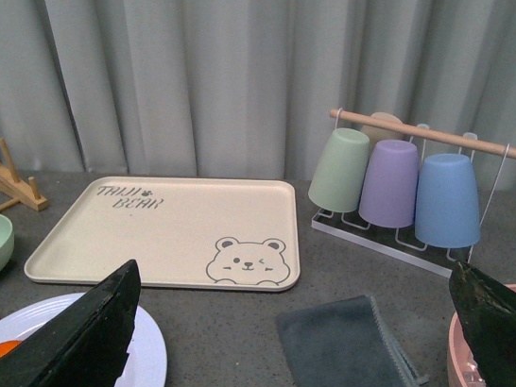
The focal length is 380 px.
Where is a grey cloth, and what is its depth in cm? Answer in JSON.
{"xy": [345, 359], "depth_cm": 39.2}
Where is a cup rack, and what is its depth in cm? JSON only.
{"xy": [398, 243], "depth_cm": 55.3}
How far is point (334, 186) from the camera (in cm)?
53.8
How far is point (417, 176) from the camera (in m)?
0.493
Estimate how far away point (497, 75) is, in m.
0.657
